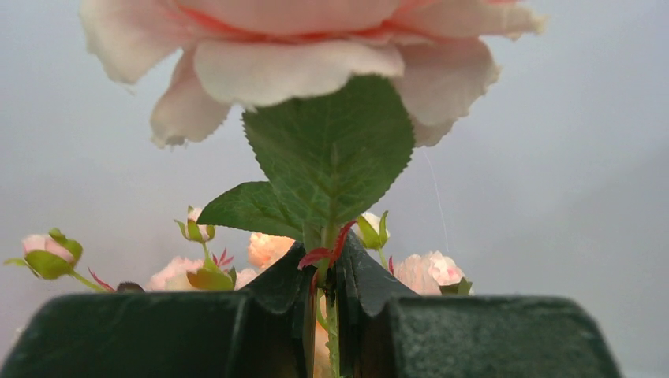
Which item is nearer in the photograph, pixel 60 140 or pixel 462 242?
pixel 60 140

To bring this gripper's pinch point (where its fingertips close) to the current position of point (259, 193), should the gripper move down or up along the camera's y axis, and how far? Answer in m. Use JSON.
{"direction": "up", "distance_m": 0.019}

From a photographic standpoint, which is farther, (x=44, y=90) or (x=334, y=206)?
(x=44, y=90)

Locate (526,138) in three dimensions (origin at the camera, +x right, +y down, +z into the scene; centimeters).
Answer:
(32.0, -9.2, 56.6)

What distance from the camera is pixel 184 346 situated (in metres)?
0.030

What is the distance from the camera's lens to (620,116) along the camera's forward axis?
514 mm

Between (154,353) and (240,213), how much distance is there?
80 millimetres

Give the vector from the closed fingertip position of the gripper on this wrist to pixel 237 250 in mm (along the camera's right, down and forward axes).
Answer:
(-127, 58, 296)

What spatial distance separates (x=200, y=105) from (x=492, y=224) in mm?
645

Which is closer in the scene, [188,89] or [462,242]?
[188,89]

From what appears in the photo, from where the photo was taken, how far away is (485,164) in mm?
600

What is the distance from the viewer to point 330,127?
73 mm

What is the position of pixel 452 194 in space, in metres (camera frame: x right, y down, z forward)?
(0.218, 0.002, 0.636)

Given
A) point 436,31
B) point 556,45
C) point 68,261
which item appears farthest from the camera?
point 556,45

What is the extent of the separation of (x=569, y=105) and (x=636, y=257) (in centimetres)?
28.2

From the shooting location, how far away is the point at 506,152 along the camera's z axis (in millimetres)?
583

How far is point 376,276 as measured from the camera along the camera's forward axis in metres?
0.089

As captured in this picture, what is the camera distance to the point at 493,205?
61.7 cm

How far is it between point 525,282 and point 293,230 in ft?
2.209

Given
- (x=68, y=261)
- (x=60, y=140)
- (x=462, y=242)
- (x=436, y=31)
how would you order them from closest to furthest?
(x=436, y=31) < (x=68, y=261) < (x=60, y=140) < (x=462, y=242)

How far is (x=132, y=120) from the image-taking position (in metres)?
0.383

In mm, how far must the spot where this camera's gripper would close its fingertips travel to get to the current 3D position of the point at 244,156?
342

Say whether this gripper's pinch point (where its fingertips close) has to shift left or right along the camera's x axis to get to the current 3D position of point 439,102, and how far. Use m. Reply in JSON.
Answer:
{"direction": "right", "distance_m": 0.025}

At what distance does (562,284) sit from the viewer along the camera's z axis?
61.9cm

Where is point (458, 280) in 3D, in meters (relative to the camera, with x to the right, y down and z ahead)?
(0.088, 0.063, 0.244)

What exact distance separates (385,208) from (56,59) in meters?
0.558

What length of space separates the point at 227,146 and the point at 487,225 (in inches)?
18.99
